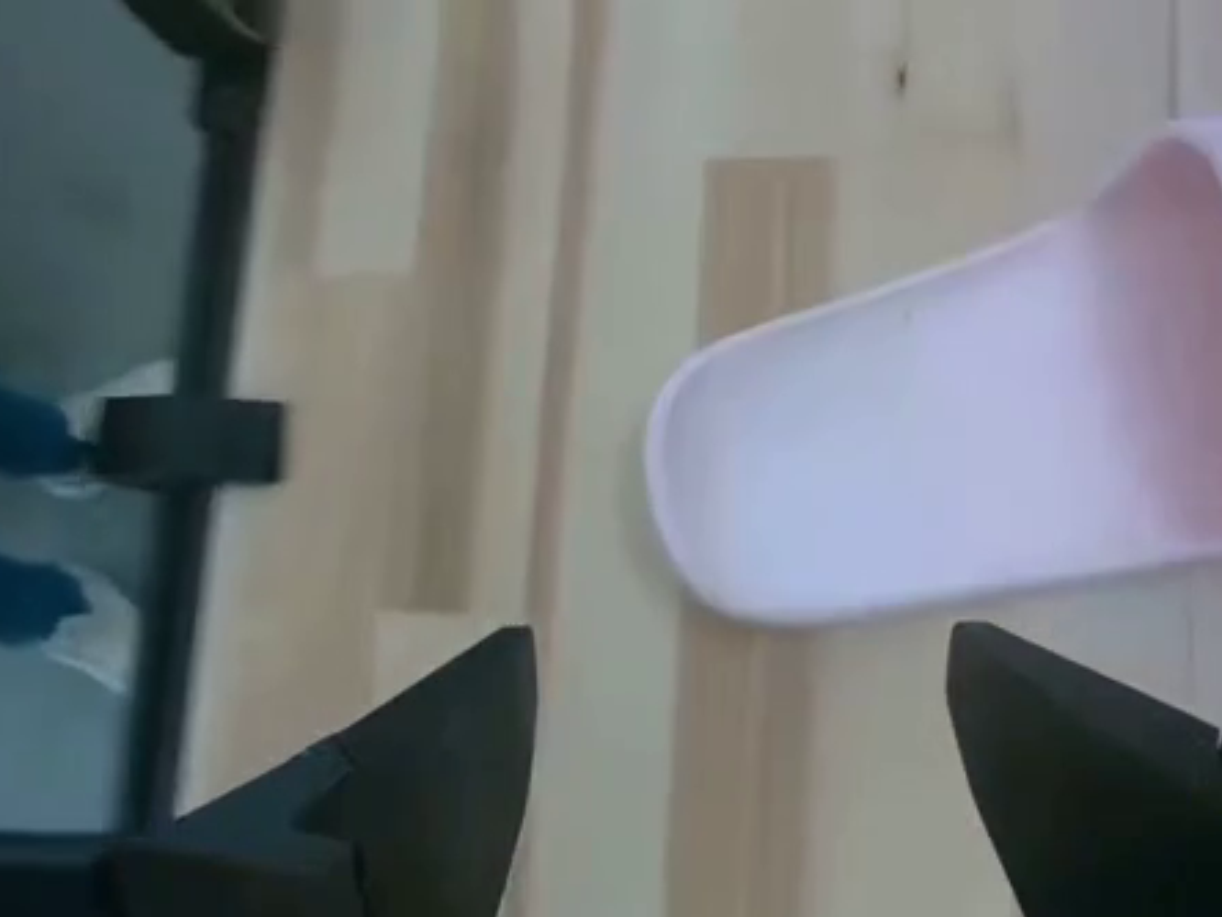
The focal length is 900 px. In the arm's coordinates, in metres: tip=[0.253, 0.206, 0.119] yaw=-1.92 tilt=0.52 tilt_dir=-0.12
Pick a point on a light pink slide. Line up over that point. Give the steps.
Light pink slide: at (1217, 373)
Where the gripper would land: (762, 640)
Error right in the picture ≈ 0.099 m
Error up in the picture ≈ 0.058 m
Picture right, in the arm's axes = (cos(yaw), sin(yaw)) = (cos(-1.92), sin(-1.92)) = (-0.342, -0.940)
Picture up, in the arm's axes = (-sin(yaw), cos(yaw)) = (0.940, -0.342)
Move = error right × picture right + error up × picture up = 0.099 × (-0.342, -0.940) + 0.058 × (0.940, -0.342) = (0.021, -0.113) m
Goal = tip + move = (0.253, 0.206) + (0.021, -0.113) = (0.274, 0.093) m
Distance to move = √(0.021² + (-0.113)²) = 0.115 m
Lined up to begin with (within 0.02 m)? 0.115 ≥ 0.02, so no
